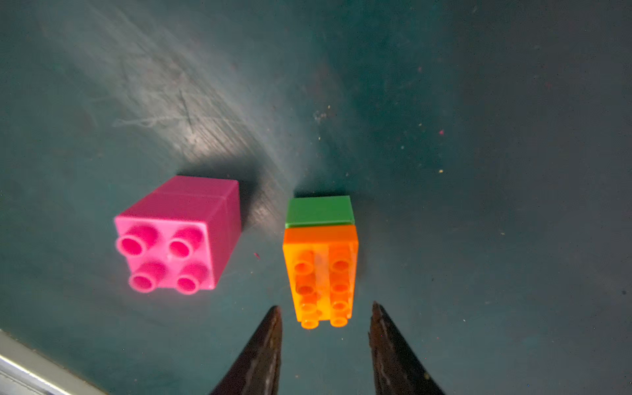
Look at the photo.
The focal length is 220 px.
The direction the tall pink block at pixel <177, 233> must move sideways to be horizontally centred in the image is right.
The tall pink block at pixel <177, 233> reaches the orange brick at pixel <321, 274> after moving, by the camera's directions, 5 centimeters right, 2 centimeters down and 2 centimeters forward.
If the robot picked up the green brick at pixel <320, 211>, it would carry it to the tall pink block at pixel <177, 233> by moving it to the left in the frame.
In image terms, the vertical direction the green brick at pixel <320, 211> must move to reach the orange brick at pixel <321, 274> is down.
